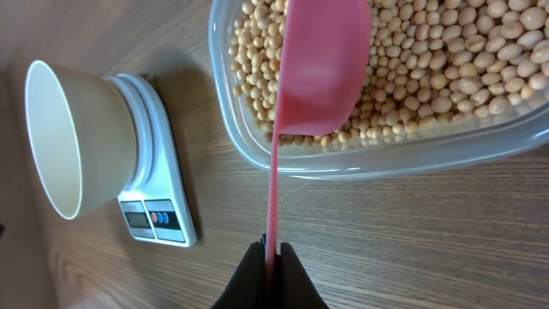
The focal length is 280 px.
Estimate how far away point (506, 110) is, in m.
0.104
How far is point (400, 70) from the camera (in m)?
0.140
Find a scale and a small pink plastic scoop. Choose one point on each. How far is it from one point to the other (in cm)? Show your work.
Scale: pixel (151, 197), depth ≈ 34.2 cm
Small pink plastic scoop: pixel (327, 35), depth ≈ 11.0 cm
Offset in the image plane ≈ 19.8 cm
Depth offset = 34.2 − 11.0 = 23.2 cm
Straight-line distance = √(offset in the image plane² + depth offset²) = √(19.8² + 23.2²) = 30.5 cm
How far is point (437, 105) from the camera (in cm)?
12.5
